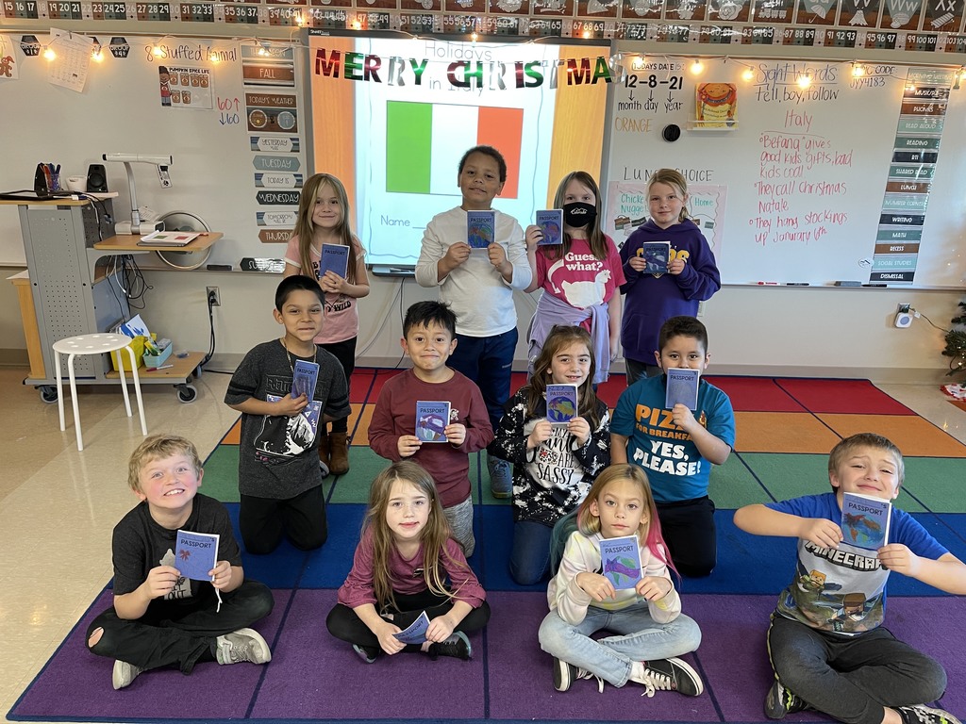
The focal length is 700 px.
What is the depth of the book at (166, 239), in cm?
426.6
